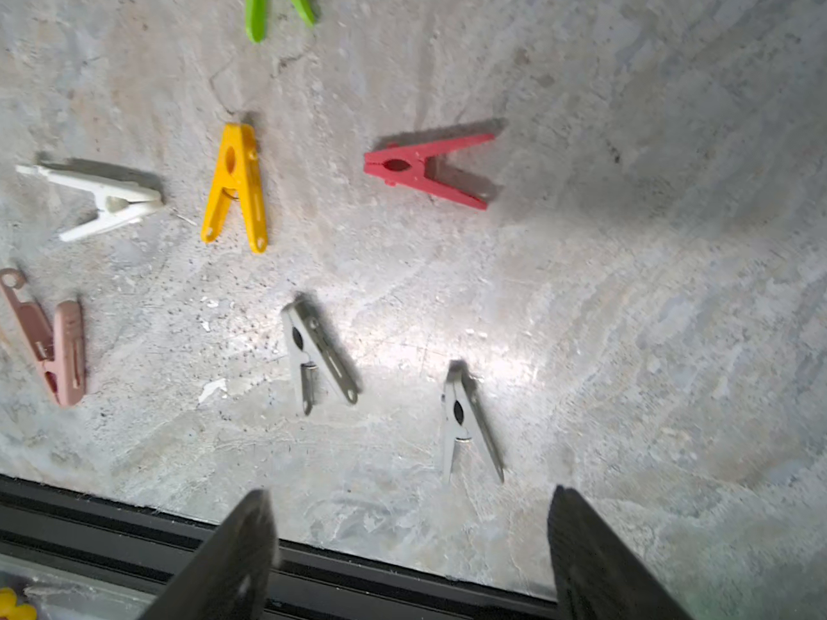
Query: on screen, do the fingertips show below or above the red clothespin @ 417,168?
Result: below
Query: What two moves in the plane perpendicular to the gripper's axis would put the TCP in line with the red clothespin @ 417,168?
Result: right: 0.5 centimeters, then up: 4.1 centimeters
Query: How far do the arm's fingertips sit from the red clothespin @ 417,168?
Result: 12.9 centimeters
